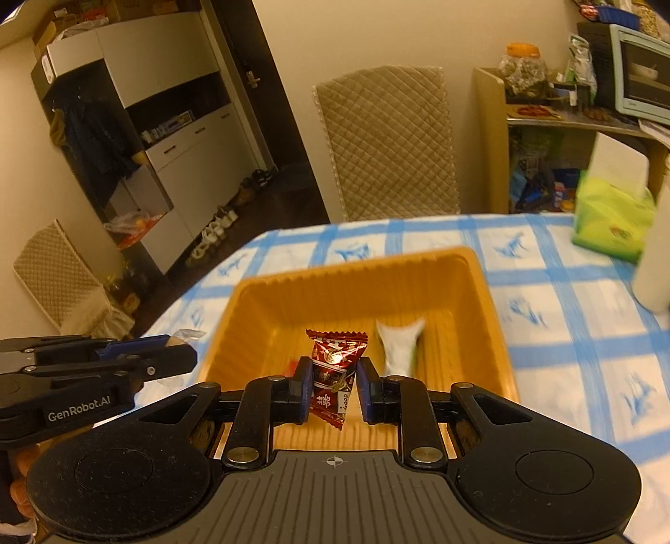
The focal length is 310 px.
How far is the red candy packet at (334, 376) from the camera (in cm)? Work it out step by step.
True span ≈ 4.4 cm
Edge pixels: (331, 424), (337, 332)
Span in pixels = √((337 − 331)² + (424 − 332)²) = 92 px
Distance = focal length × true span ÷ span in pixels = 310 × 4.4 ÷ 92 = 14.8 cm
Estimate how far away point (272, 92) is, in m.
2.55
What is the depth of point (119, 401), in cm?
11.2
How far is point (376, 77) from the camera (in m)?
0.83
